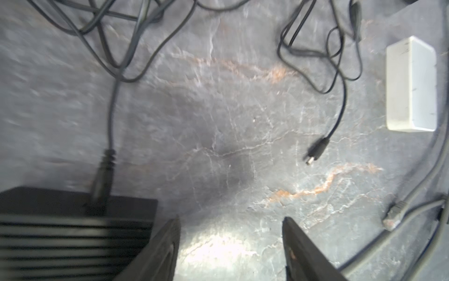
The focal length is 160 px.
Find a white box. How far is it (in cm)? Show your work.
Location: (410, 55)
Edges: (410, 37), (412, 131)
Size in the image = √((412 - 410)² + (131 - 37)²) = 94 px
True size ≈ 10.5 cm
Distance = focal length · true size / size in the image = 160 · 10.5 / 94 = 17.9 cm
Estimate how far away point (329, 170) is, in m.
0.163
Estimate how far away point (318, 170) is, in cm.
15.7
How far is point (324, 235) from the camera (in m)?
0.158
